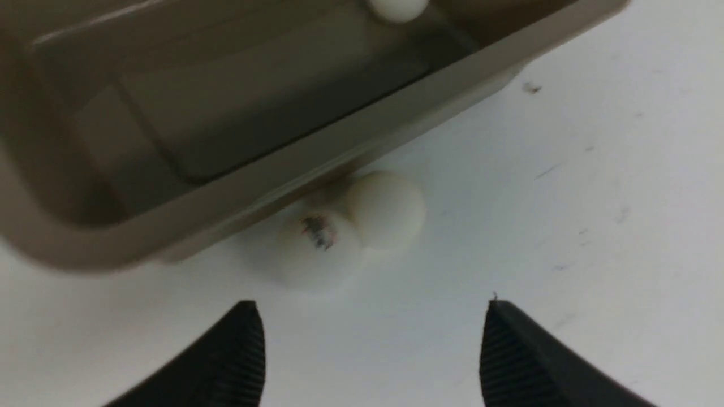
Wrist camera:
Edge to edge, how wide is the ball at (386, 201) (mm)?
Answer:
37 mm
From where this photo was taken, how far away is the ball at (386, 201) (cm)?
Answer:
23.9 cm, roughly.
